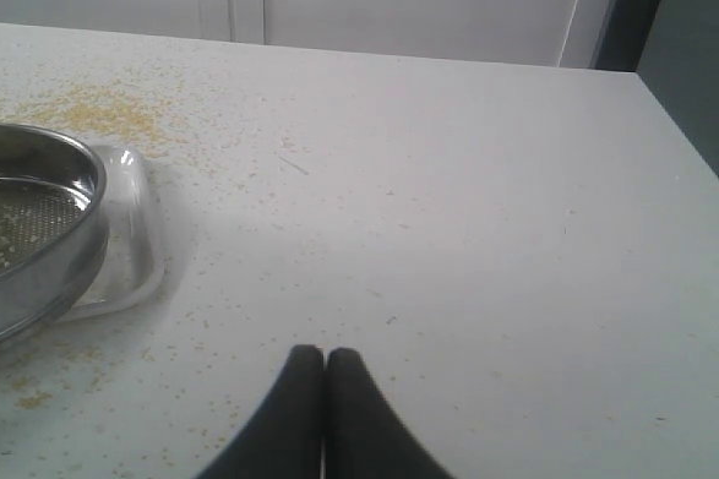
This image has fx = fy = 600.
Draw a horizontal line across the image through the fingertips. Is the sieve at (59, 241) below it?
No.
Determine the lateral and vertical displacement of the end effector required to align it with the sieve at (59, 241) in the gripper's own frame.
Left: 13.4 cm and down: 4.4 cm.
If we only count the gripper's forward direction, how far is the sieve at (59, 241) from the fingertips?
Approx. 19.0 cm.
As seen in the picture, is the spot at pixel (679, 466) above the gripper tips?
No.
